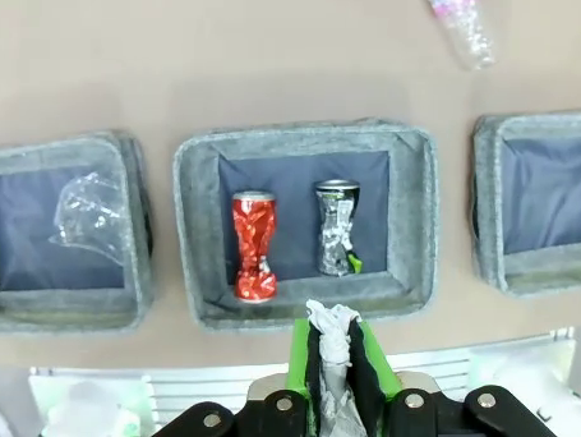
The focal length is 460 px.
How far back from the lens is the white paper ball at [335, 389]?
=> 135 mm
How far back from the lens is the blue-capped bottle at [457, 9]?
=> 488 mm
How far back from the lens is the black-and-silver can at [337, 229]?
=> 530 mm
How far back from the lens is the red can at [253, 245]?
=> 529 mm
